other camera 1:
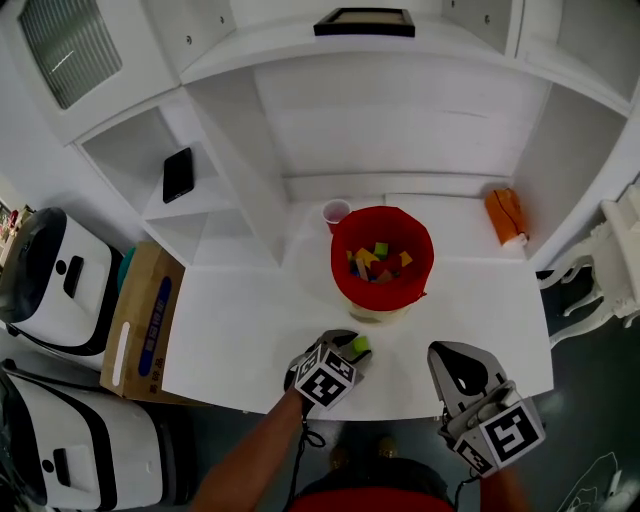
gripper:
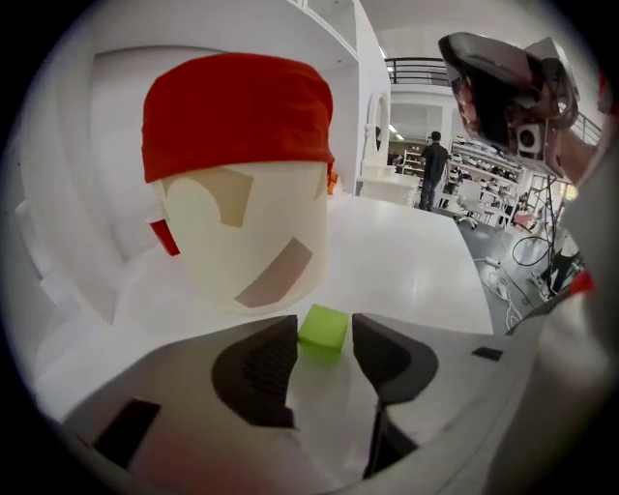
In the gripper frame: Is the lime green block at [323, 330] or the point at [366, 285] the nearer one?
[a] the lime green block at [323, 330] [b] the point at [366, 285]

[a] the lime green block at [323, 330]

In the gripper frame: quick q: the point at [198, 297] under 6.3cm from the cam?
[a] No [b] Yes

[a] No

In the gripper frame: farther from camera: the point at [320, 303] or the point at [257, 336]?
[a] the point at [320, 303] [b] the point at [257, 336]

[a] the point at [320, 303]

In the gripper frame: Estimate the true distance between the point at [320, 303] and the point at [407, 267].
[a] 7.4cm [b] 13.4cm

[b] 13.4cm

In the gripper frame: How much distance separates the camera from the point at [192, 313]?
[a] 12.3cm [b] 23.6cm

[a] 12.3cm

